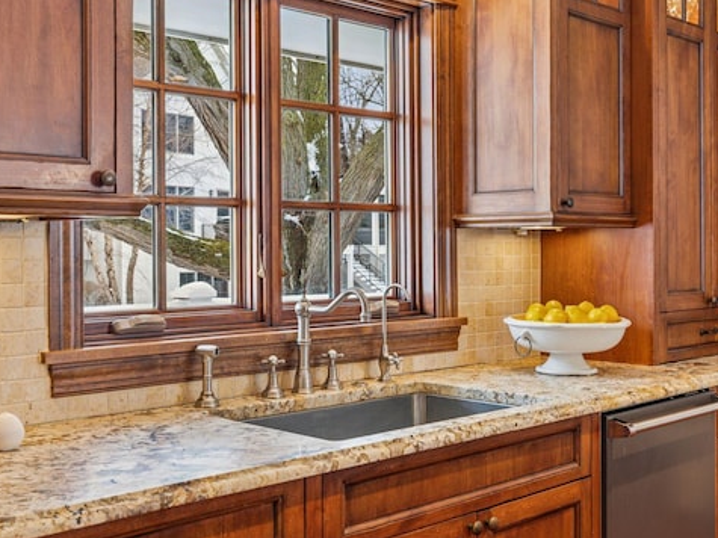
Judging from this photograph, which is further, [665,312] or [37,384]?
[665,312]

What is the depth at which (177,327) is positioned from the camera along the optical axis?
2484 millimetres

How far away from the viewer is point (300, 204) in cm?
285

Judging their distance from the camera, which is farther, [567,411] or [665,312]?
[665,312]

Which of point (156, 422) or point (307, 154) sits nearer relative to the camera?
point (156, 422)

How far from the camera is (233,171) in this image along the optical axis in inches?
106

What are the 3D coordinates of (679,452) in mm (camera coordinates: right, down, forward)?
(977, 560, 2853)

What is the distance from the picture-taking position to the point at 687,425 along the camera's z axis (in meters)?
2.87

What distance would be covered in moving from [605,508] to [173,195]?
1.48 meters

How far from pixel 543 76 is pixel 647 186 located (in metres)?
0.58

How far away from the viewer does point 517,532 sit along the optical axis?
91.7 inches

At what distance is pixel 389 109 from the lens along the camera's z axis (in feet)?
10.4

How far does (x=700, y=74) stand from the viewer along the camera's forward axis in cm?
342

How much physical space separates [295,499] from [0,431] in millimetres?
611

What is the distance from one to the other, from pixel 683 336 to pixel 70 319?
7.26ft

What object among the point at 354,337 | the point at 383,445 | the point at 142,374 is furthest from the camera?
the point at 354,337

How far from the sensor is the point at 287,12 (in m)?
2.84

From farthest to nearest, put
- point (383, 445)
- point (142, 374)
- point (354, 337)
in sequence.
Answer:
1. point (354, 337)
2. point (142, 374)
3. point (383, 445)

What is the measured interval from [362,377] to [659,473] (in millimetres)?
927

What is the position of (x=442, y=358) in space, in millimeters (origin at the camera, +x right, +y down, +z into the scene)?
(279, 303, 3119)

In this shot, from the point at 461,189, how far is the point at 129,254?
4.04ft

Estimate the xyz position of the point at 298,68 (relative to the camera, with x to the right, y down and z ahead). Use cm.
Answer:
(-19, -63, 288)

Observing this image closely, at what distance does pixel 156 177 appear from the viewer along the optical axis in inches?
98.2
